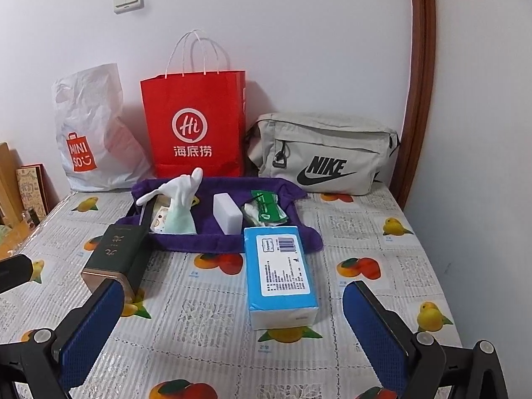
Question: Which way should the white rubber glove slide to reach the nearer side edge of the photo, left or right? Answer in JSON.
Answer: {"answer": "left"}

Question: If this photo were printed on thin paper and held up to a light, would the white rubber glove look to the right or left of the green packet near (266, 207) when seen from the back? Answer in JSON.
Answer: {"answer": "right"}

